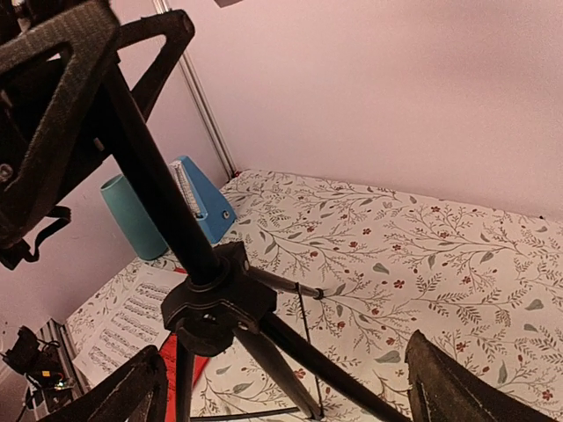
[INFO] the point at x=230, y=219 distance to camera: 714 mm
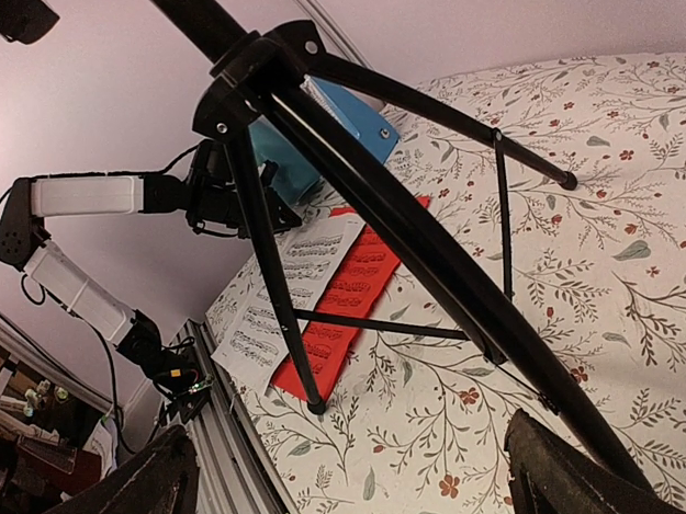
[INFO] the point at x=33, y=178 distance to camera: 397 mm
